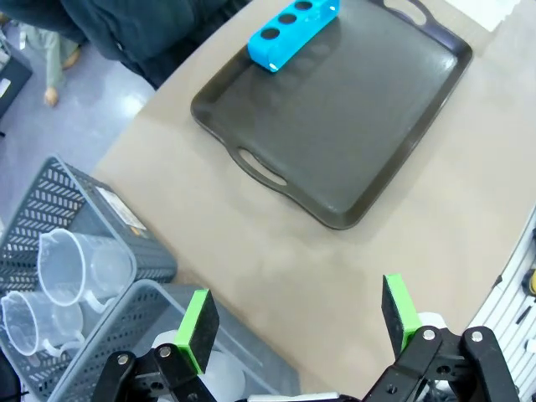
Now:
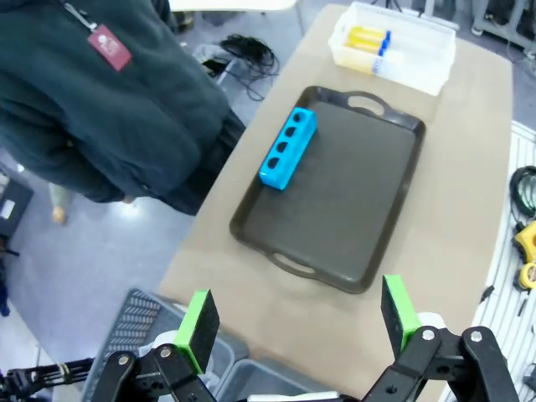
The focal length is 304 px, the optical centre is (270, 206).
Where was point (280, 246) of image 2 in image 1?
[253, 143]
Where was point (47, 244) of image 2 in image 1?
[33, 126]
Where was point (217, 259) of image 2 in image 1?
[169, 143]
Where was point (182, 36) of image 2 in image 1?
out of view
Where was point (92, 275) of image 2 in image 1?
[69, 162]
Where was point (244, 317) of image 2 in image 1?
[182, 225]
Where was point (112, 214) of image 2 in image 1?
[103, 102]
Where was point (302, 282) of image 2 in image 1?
[268, 195]
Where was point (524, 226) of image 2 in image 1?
out of view
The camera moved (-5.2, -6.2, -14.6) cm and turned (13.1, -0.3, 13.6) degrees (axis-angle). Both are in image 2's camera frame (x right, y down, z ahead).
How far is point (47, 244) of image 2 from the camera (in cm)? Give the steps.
In image 1: (33, 126)
Lens distortion: too large to triangulate
Depth by eye ~ 189.5 cm
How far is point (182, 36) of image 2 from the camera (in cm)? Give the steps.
In image 1: out of view, so can't triangulate
Depth by eye ~ 227.3 cm
